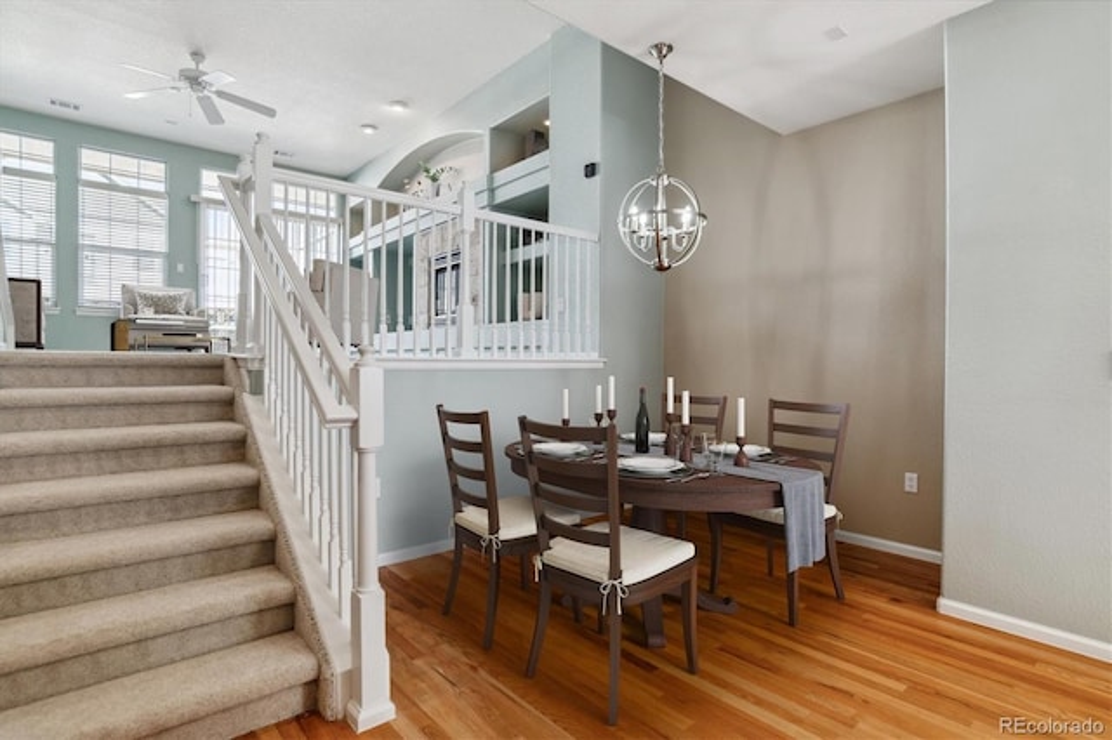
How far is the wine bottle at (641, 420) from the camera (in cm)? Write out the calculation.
Edge pixels: (642, 387), (642, 453)
True size ≈ 32.7 cm
Size in the image = 453 − 387 = 66 px
Focal length ≈ 580 px
Depth = focal length × true size ÷ size in the image = 580 × 32.7 ÷ 66 = 287.4 cm
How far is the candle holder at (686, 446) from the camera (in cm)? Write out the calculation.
Edge pixels: (685, 424), (685, 462)
True size ≈ 17.2 cm
Size in the image = 462 − 424 = 38 px
Depth = focal length × true size ÷ size in the image = 580 × 17.2 ÷ 38 = 262.5 cm
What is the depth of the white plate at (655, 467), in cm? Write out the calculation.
Edge pixels: (617, 462), (684, 468)
True size ≈ 27.2 cm
Size in the image = √((684 − 617)² + (468 − 462)²) = 67 px
Depth = focal length × true size ÷ size in the image = 580 × 27.2 ÷ 67 = 235.5 cm
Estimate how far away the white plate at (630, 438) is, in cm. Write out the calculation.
Edge pixels: (620, 437), (665, 439)
True size ≈ 24.3 cm
Size in the image = √((665 − 620)² + (439 − 437)²) = 45 px
Depth = focal length × true size ÷ size in the image = 580 × 24.3 ÷ 45 = 313.2 cm
